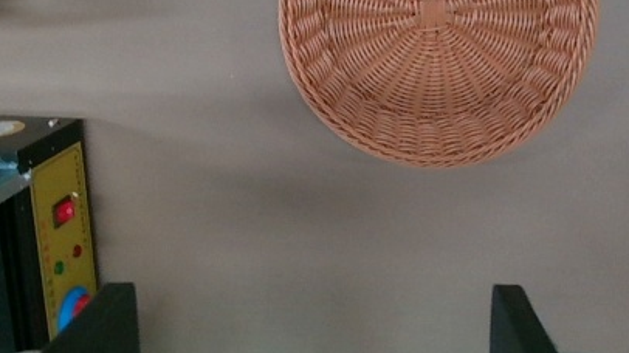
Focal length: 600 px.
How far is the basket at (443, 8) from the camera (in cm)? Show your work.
Physical span ≈ 29.0 cm
Edges: (279, 8), (597, 8)
Apparent span = 597 − 279 = 318 px
Distance from the camera = focal length × physical span ÷ apparent span = 600 × 29.0 ÷ 318 = 54.7 cm
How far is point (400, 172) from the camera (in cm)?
65.3
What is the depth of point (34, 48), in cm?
64.9
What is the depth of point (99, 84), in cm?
65.4
